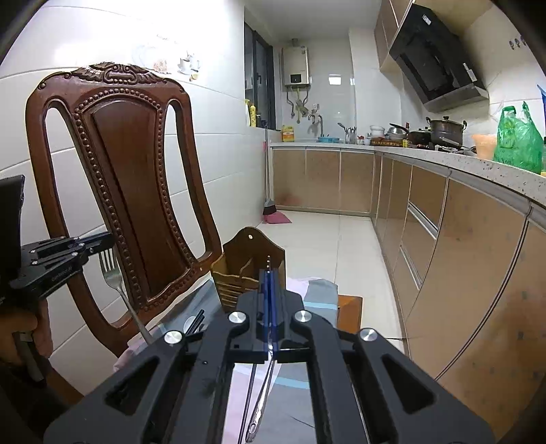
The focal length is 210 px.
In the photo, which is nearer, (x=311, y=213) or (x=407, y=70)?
(x=407, y=70)

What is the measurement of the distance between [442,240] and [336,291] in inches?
17.57

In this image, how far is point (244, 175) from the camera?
1.717 m

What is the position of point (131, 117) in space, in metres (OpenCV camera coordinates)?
(-0.292, -0.222, 0.333)

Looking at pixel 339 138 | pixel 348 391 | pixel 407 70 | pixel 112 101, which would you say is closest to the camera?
pixel 348 391

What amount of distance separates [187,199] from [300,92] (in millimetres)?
2236

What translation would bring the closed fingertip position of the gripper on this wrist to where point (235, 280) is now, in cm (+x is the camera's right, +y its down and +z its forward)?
(-6.8, 8.0, 27.4)

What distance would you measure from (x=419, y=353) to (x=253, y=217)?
5.629ft

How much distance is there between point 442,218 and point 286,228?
5.020ft

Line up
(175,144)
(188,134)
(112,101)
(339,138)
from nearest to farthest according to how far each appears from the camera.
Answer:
(112,101) < (188,134) < (175,144) < (339,138)

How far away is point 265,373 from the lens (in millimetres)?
304

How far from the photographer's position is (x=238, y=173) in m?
1.602

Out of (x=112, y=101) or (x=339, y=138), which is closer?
(x=112, y=101)

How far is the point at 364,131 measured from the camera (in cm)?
205.5

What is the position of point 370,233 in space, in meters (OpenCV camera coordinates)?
(0.950, 0.101, 1.824)

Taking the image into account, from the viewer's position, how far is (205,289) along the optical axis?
52.2 cm

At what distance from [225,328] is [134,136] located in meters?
0.443

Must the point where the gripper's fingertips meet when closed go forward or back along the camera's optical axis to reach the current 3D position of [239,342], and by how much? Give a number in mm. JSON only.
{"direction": "back", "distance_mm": 59}

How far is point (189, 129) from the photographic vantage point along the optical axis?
49.0cm

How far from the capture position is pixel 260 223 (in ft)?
7.054

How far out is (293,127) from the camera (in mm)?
2627

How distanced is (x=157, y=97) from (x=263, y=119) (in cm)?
214.9

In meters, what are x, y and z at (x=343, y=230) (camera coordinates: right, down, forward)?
(0.709, 0.074, 1.948)

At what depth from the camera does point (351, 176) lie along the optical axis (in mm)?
2128

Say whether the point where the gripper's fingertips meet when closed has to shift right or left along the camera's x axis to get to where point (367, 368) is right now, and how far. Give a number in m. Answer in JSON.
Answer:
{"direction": "right", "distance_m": 0.031}

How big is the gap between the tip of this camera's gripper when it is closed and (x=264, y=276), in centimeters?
1.7

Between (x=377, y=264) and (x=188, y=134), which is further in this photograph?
(x=377, y=264)
